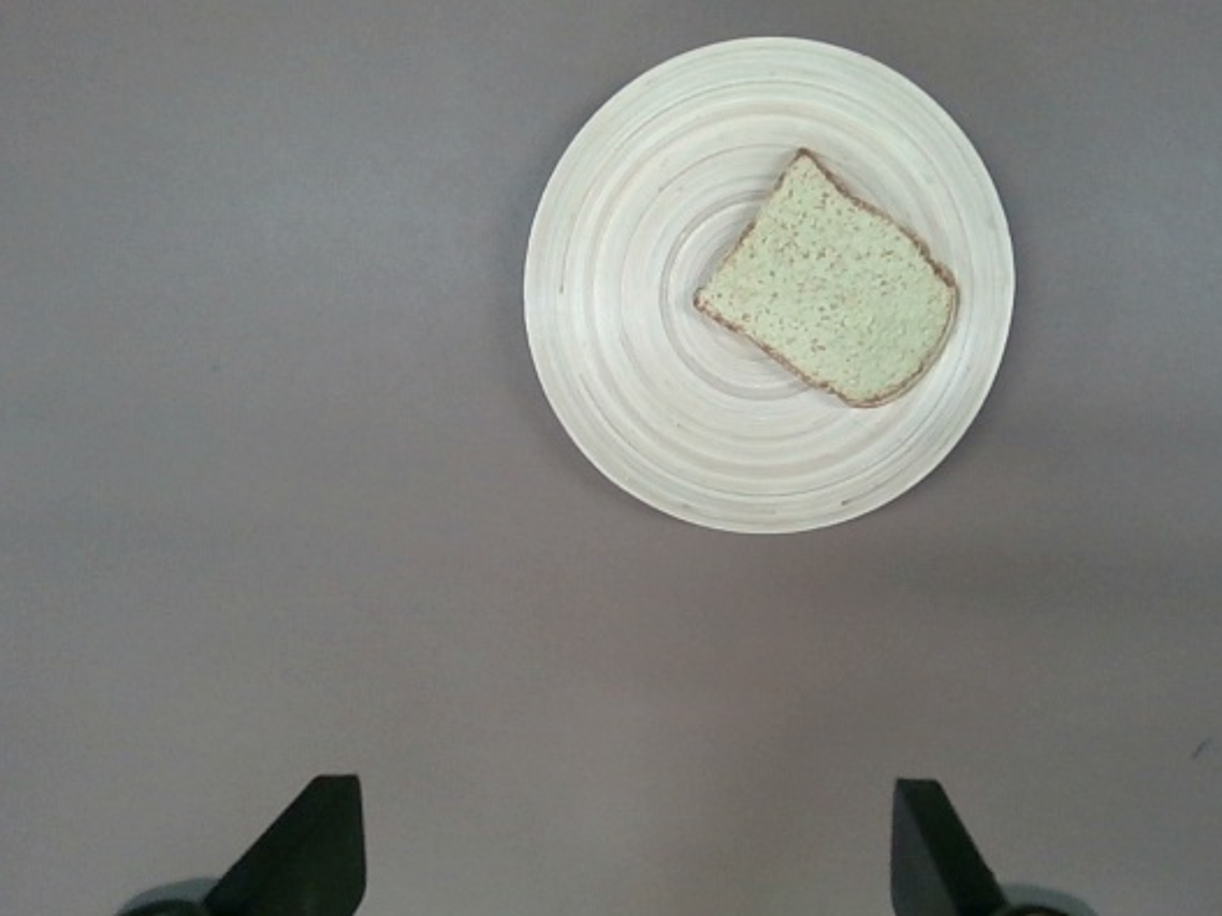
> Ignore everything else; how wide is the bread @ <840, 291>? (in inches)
5.6
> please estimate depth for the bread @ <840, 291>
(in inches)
22.1
